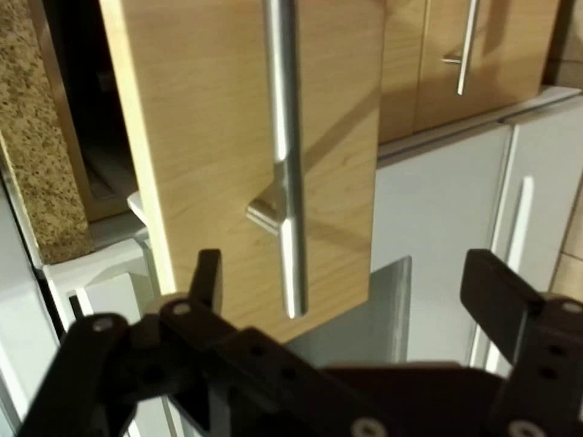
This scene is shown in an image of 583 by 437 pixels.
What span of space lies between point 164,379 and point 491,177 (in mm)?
657

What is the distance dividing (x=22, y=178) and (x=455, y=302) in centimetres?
65.7

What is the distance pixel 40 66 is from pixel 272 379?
0.945 ft

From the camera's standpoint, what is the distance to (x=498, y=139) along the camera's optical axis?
2.143 ft

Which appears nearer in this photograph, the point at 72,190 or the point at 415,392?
the point at 415,392

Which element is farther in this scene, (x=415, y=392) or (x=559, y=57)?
(x=559, y=57)

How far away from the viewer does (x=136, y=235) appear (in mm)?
358

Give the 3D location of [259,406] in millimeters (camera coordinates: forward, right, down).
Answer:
(82, -6, 35)

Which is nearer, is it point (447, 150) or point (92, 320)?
point (92, 320)

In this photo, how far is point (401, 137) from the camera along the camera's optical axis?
1.949 ft

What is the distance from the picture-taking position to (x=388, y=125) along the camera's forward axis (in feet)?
1.898

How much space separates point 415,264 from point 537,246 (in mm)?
357

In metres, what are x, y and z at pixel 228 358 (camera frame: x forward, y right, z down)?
(0.089, -0.013, 0.028)

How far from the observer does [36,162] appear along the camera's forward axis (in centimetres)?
30.1

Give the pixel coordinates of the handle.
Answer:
[286,182]

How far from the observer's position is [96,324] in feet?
0.337

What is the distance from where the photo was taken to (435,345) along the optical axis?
0.754m

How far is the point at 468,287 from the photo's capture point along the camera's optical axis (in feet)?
0.530
